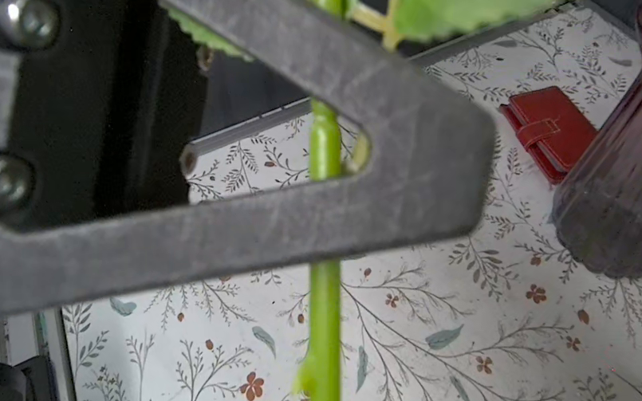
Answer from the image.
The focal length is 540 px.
Work out how far pixel (535, 342) is from the camera's viewpoint. Spell it out. Forty-five centimetres.
Depth of pixel (50, 7) from the viewer? Spell it out. Seven centimetres.
depth of the red wallet located at (550, 128)
Spell it out. Fifty-five centimetres.
